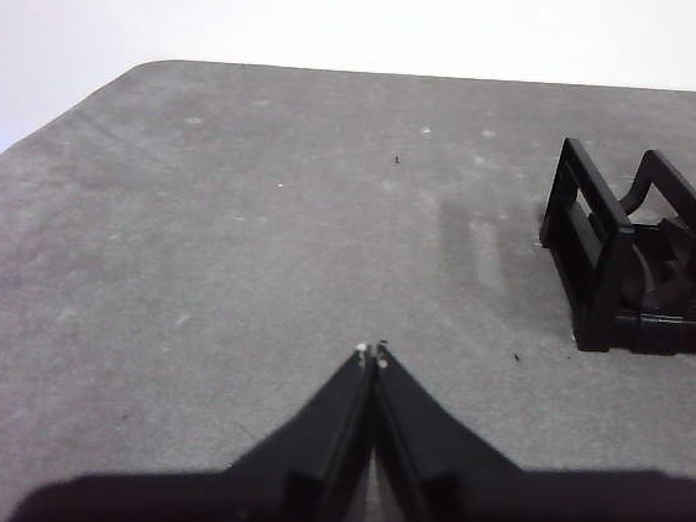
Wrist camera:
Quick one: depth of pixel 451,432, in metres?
roughly 0.088 metres
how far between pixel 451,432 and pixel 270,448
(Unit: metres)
roughly 0.028 metres
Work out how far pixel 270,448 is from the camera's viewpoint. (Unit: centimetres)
roughly 8.5 centimetres
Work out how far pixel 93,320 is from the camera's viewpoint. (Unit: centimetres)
roughly 31.8 centimetres
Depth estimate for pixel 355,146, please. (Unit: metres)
roughly 0.532 metres
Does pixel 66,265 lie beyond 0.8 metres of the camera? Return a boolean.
false
